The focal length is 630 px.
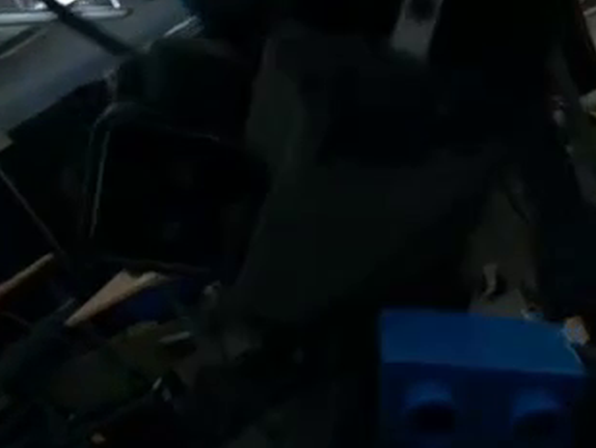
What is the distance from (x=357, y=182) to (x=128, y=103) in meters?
0.090

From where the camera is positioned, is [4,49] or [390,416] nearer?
[390,416]

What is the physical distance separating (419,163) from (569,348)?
0.176 ft

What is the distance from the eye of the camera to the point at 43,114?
426.5 cm

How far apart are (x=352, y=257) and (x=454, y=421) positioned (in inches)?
1.50

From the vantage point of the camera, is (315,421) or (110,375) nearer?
(315,421)

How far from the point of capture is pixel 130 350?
372.4 centimetres

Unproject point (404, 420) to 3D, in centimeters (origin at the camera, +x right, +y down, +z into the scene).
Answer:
(1.5, 2.9, 8.9)

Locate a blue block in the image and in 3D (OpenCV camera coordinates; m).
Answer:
(475, 421), at (0.026, 0.030, 0.089)

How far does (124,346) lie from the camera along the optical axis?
146.82 inches

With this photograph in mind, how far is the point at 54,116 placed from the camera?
425.2 cm

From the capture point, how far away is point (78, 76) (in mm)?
4289

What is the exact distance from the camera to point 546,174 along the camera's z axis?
1.604 feet

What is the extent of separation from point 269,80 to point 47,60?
4536mm

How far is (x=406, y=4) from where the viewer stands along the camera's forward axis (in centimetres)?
14.5

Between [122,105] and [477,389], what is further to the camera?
[122,105]

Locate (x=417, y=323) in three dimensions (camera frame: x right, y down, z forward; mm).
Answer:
(20, 16, 100)

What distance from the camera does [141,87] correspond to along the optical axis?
191mm
